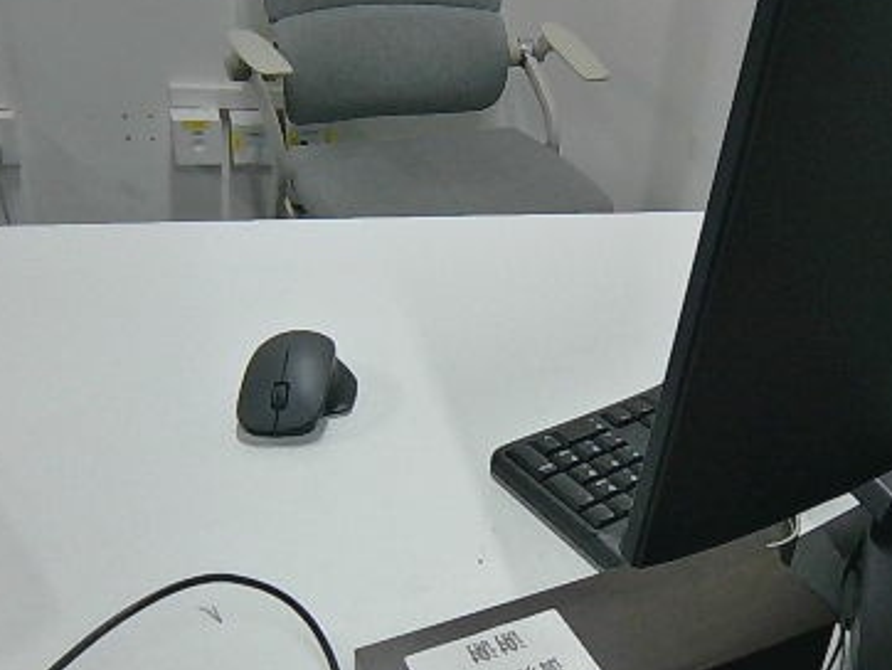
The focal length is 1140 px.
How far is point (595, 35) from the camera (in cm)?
227.9
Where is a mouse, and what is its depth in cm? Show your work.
Location: (299, 383)
Edges: (242, 383), (356, 383)
Size in pixels = 356 − 242 = 114 px
Real size ≈ 7.6 cm
Distance from the camera = focal length × real size / size in pixels = 1140 × 7.6 / 114 = 76.0 cm
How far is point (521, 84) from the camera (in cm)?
224.6
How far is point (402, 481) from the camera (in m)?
0.736
